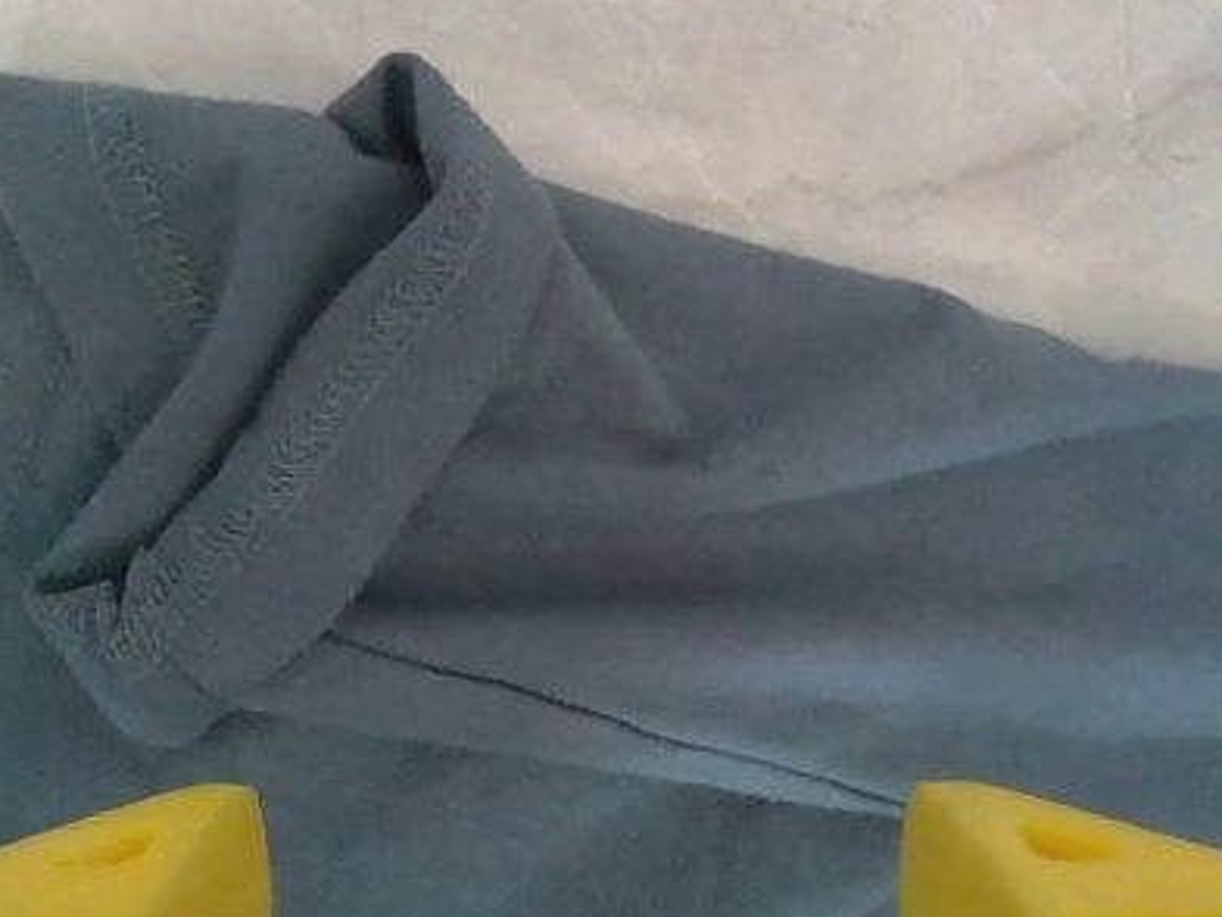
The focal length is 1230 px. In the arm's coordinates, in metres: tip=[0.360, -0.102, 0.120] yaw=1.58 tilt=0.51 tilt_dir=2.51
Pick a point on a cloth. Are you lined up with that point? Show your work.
Cloth: pixel (581, 547)
Going straight down, the gripper lands at: (386, 603)
Gap right in the picture ~ 0.030 m
Gap up in the picture ~ 0.006 m
Picture right, in the arm's axes = (cos(yaw), sin(yaw)) = (cos(1.58), sin(1.58)) = (-0.009, 1.000)
Picture up, in the arm's axes = (-sin(yaw), cos(yaw)) = (-1.000, -0.009)
Move = gap right * picture right + gap up * picture up = 0.030 * (-0.009, 1.000) + 0.006 * (-1.000, -0.009) = (-0.006, 0.030) m
Target = tip + move = (0.360, -0.102) + (-0.006, 0.030) = (0.354, -0.072) m
Distance to move = sqrt((-0.006)**2 + 0.030**2) = 0.031 m
Lined up (within 0.02 m)? 0.031 >= 0.02, so no
